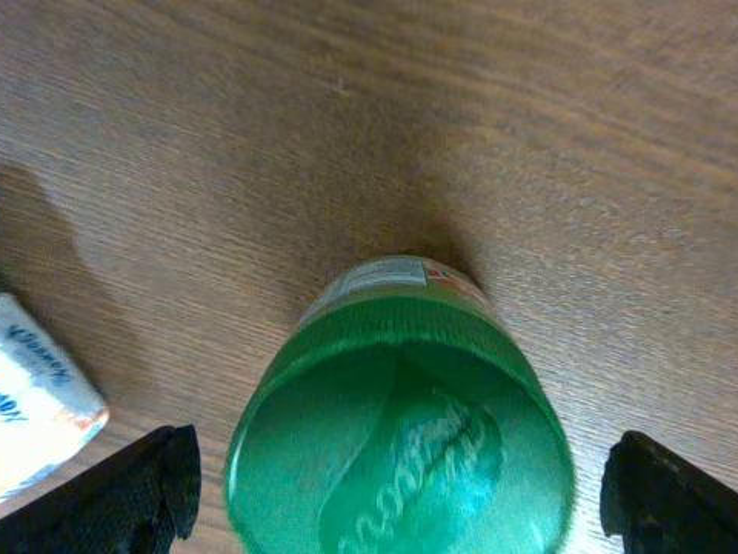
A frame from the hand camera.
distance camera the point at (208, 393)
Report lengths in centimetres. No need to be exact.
18
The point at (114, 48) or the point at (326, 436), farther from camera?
point at (114, 48)
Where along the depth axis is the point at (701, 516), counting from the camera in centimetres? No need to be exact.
6
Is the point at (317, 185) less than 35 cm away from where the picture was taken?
Yes
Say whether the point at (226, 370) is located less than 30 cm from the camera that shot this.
Yes
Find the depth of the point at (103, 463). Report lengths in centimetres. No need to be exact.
8
